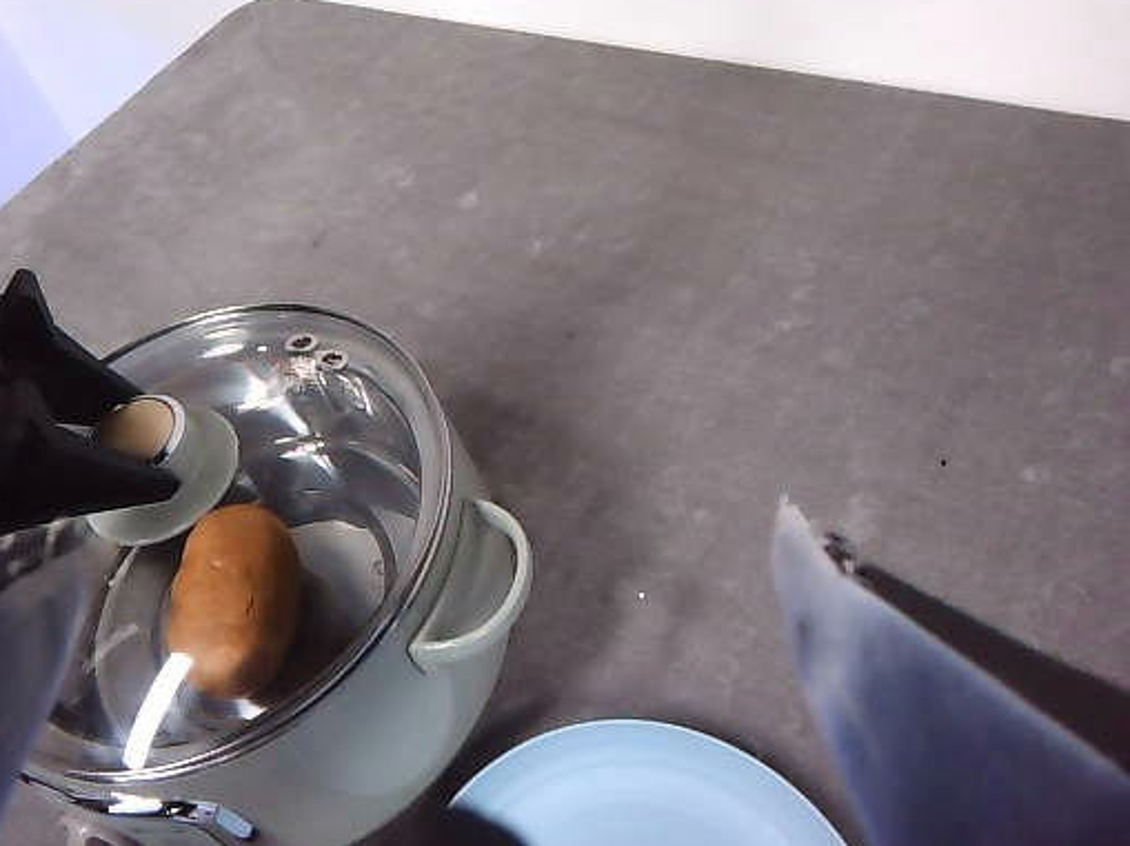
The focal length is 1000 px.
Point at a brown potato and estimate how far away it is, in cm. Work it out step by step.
Position in the image: (234, 609)
Edge pixels: (224, 696), (245, 504)
Size in pixels = √((245 - 224)² + (696 - 504)²) = 193 px
Actual size ≈ 8.7 cm
Depth = focal length × actual size / size in pixels = 1000 × 8.7 / 193 = 45.1 cm
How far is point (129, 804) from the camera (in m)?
0.385
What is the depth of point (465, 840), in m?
0.446
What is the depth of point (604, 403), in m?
0.593
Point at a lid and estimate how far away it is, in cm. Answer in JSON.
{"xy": [334, 414], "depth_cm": 51.5}
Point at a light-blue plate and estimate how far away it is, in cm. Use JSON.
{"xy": [620, 804], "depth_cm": 44.3}
